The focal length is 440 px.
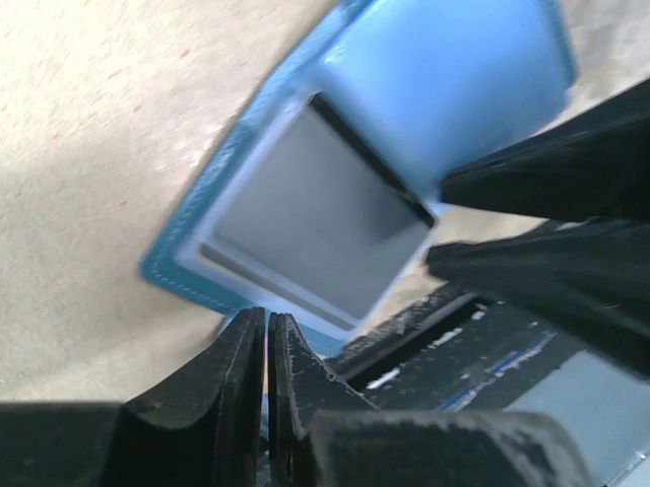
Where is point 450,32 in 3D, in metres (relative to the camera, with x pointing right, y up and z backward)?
(0.038, 0.065, -0.138)

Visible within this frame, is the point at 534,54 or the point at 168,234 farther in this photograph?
the point at 534,54

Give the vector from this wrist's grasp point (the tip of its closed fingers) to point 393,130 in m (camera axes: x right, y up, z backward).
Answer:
(0.043, 0.063, -0.004)

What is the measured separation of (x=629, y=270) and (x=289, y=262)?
97mm

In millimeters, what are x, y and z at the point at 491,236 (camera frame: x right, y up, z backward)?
(86, 3, -237)

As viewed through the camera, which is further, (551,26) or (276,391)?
(551,26)

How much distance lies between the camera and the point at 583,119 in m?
0.142

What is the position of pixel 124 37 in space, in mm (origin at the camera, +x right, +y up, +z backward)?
(-51, 52, -106)

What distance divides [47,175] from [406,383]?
0.681 feet

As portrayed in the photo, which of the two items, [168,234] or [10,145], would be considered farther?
[168,234]

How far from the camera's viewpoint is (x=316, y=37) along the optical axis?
5.07 inches

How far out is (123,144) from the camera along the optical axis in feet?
0.383

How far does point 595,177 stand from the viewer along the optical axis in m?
0.151

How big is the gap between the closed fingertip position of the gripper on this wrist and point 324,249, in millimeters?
33

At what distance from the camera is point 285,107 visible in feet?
0.423

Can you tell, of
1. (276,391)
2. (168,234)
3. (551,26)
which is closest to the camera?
(276,391)

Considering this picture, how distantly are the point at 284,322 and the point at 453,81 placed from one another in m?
0.097

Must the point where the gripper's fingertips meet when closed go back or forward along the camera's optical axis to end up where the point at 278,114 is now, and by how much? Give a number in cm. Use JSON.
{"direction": "back", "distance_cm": 1.8}

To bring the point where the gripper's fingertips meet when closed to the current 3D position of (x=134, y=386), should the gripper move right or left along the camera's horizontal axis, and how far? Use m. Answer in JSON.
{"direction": "left", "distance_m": 0.049}

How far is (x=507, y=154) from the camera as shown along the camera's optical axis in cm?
15.7

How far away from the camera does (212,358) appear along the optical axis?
0.309 feet

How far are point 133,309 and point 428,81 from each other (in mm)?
122

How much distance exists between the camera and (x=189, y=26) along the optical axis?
0.114m

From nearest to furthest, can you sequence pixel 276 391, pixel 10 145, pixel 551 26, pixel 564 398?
pixel 276 391, pixel 10 145, pixel 551 26, pixel 564 398

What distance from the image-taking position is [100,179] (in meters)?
0.117

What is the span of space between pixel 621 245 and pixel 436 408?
19.1cm
